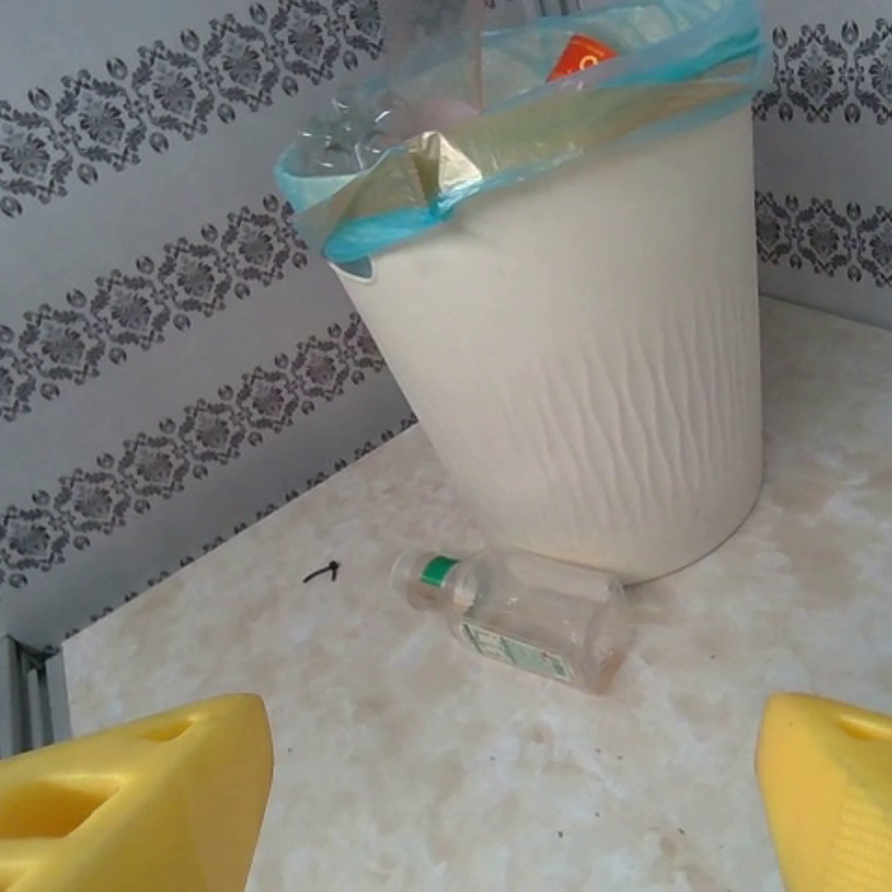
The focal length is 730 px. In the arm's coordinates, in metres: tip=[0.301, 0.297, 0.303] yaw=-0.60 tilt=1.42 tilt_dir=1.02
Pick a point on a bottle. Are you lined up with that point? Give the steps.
Bottle: pixel (550, 617)
Where the gripper would land if it went straight down: below the image
Offset right in the image ≈ -0.049 m
Offset up in the image ≈ 0.235 m
Image right, in the arm's axes = (cos(yaw), sin(yaw)) = (cos(-0.60), sin(-0.60)) = (0.825, -0.565)
Image up, in the arm's axes = (-sin(yaw), cos(yaw)) = (0.565, 0.825)
Move = offset right · image right + offset up · image up = -0.049 · (0.825, -0.565) + 0.235 · (0.565, 0.825) = (0.092, 0.222) m
Target = tip + move = (0.301, 0.297) + (0.092, 0.222) = (0.393, 0.519) m
Length of the move = √(0.092² + 0.222²) = 0.240 m
Lined up (within 0.02 m)? 0.240 ≥ 0.02, so no
